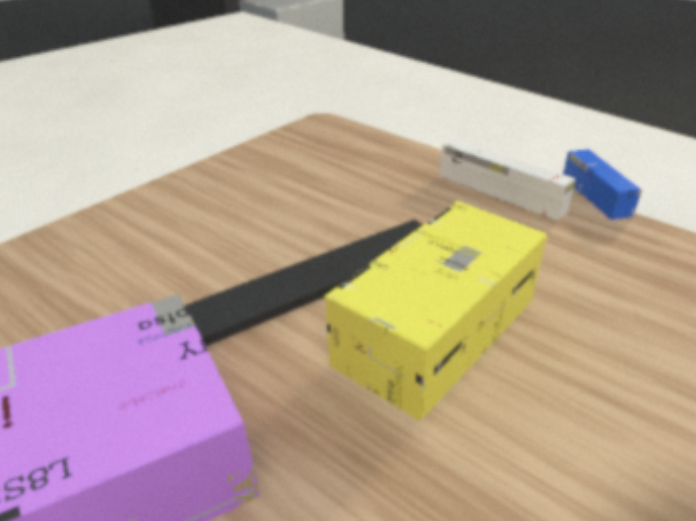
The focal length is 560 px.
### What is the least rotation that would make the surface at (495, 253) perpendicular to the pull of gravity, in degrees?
0

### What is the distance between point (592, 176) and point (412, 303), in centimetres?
21

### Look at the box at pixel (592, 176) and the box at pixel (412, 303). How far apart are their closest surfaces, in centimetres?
11

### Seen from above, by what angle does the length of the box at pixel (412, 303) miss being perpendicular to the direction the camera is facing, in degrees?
49

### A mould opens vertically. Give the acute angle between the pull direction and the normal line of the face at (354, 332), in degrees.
90

